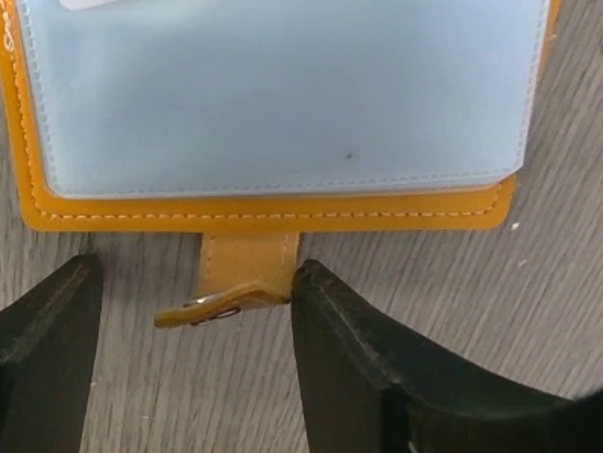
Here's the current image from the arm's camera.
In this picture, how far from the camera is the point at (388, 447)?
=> Maybe 0.074 metres.
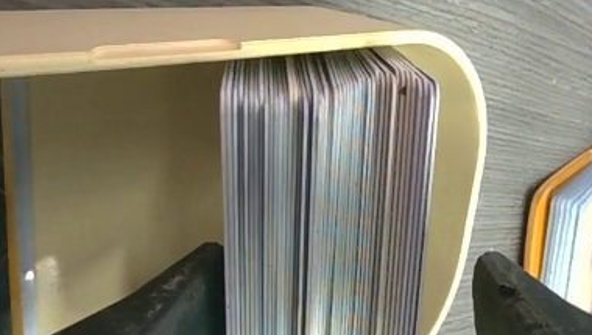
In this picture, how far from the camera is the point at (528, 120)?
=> Maybe 0.275 metres.
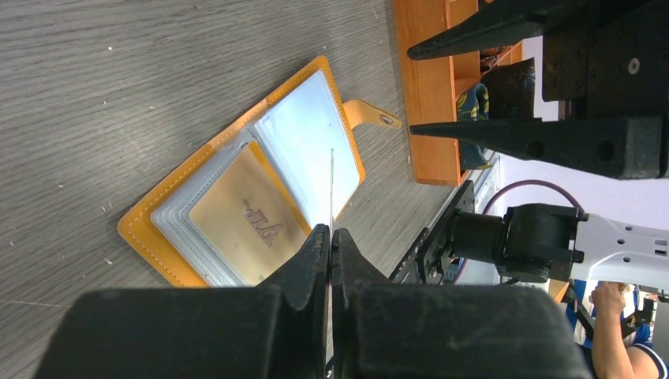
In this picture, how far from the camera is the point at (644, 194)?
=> Maybe 0.590 metres.
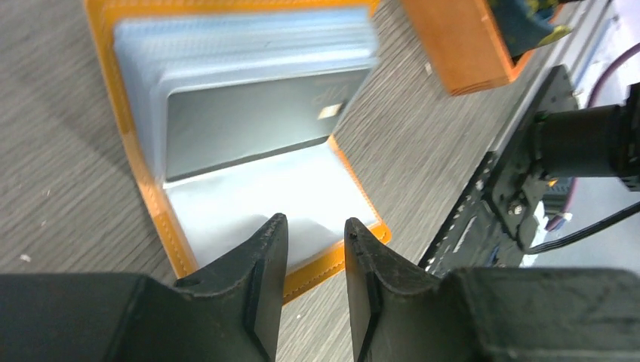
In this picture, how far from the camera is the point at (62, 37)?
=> Maybe 0.124 metres.
